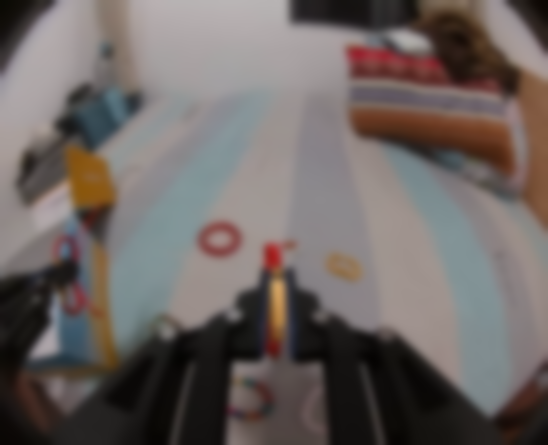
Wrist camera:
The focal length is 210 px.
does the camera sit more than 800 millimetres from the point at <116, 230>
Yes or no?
No.
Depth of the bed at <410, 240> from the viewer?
343 millimetres.
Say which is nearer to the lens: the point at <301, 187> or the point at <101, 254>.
The point at <101, 254>.
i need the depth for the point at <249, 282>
293 millimetres.
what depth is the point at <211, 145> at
622 millimetres.
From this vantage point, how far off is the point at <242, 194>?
439 millimetres.
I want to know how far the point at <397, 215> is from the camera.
393 millimetres.
